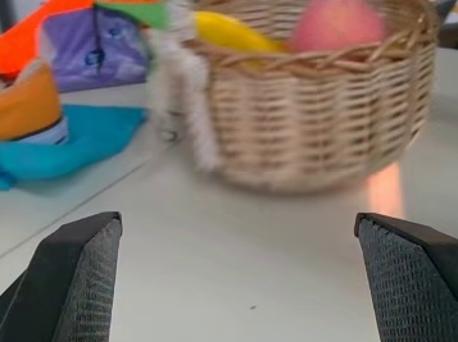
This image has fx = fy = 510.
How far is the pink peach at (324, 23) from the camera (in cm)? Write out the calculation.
Physical size: about 5.8 cm
Edge pixels: (295, 28), (378, 14)
Size in pixels = sqrt((378 - 295)^2 + (28 - 14)^2) = 84 px
Distance = focal length * physical size / size in pixels = 510 * 5.8 / 84 = 35.2 cm
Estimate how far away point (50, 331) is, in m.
0.06
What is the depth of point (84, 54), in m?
0.58
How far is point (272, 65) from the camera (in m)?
0.30
